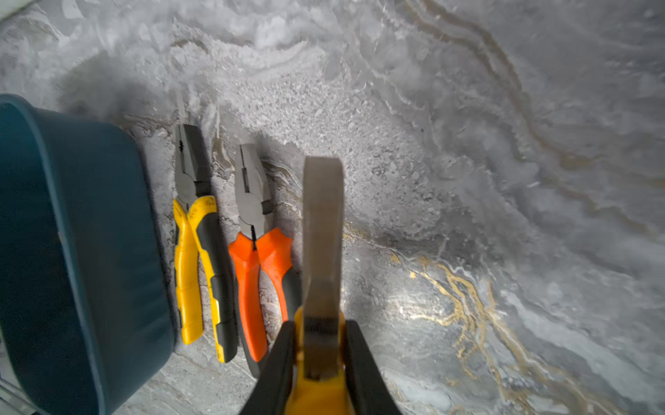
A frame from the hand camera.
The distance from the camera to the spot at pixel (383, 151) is 13.4 centimetres.
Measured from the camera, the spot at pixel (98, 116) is 22.8 centimetres away.
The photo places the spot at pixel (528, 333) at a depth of 11.9 centimetres.
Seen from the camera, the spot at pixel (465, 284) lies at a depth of 12.7 centimetres.
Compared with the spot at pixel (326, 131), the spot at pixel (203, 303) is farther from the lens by 6.2 centimetres.
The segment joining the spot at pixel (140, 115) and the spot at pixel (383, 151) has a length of 21.4 centimetres.
